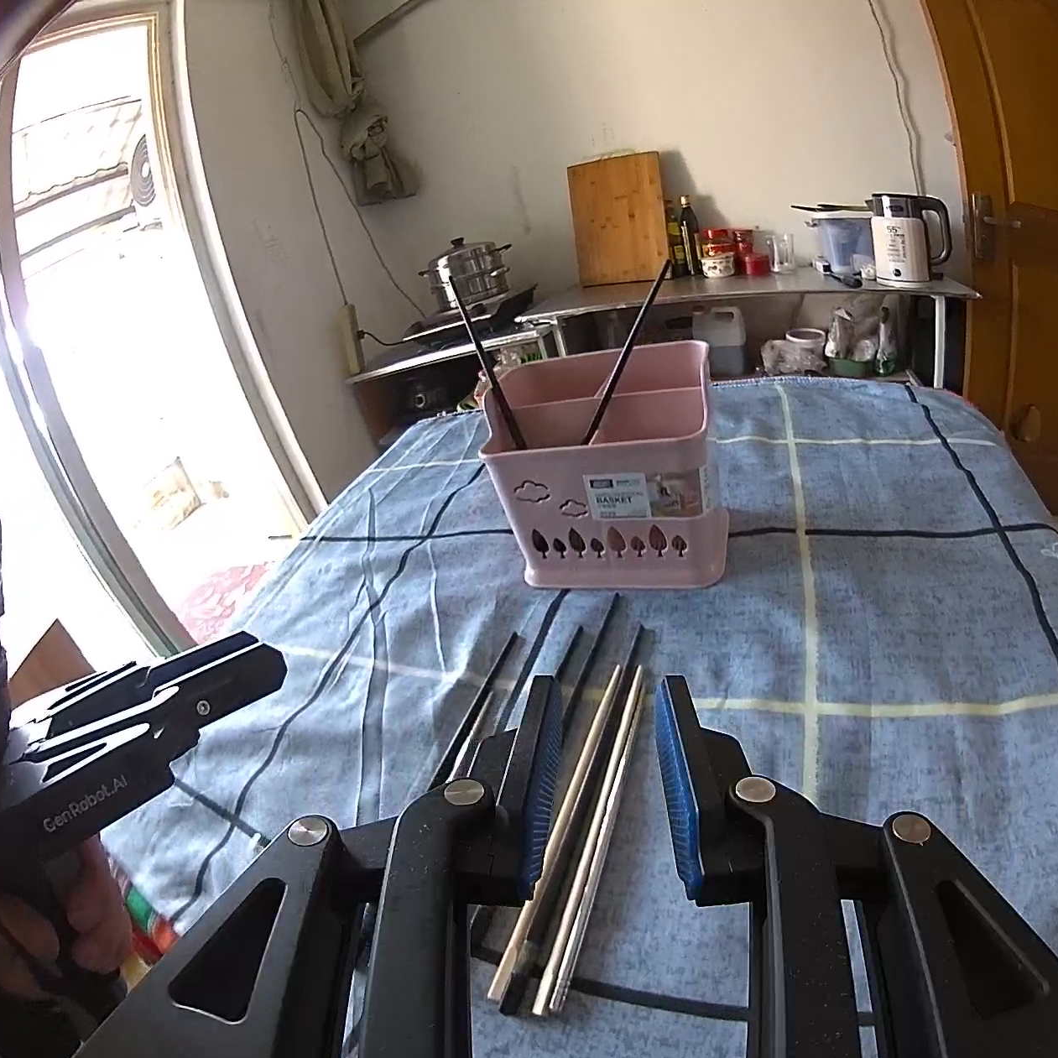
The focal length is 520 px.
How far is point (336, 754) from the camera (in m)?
0.283
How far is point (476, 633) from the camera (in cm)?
34.8
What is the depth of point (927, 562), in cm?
30.6
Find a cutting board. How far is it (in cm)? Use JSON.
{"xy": [614, 195], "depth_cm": 131.8}
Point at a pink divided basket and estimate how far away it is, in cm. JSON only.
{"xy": [628, 509], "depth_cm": 32.2}
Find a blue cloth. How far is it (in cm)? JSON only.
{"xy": [889, 649], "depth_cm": 25.8}
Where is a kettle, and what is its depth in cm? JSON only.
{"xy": [903, 255], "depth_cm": 89.6}
